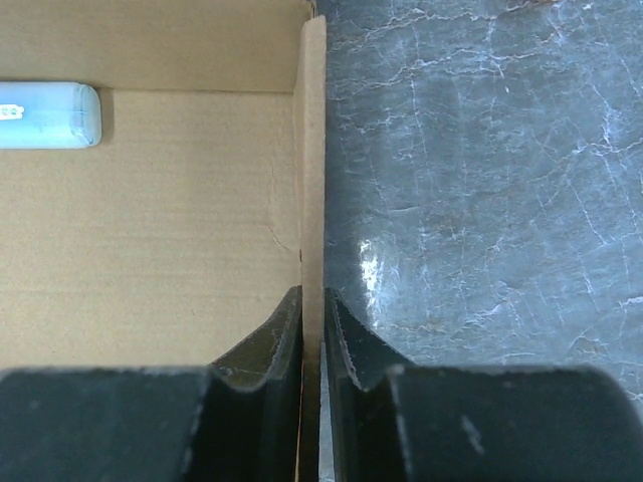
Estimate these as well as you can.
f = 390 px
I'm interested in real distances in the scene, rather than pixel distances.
est. distance the spot at (148, 223) to the spot at (153, 130) ... 0.036 m
the spot at (324, 144) ↔ the spot at (560, 60) distance ... 0.120 m
the spot at (560, 60) camera depth ... 0.153 m
viewer distance to the spot at (505, 73) ... 0.153 m
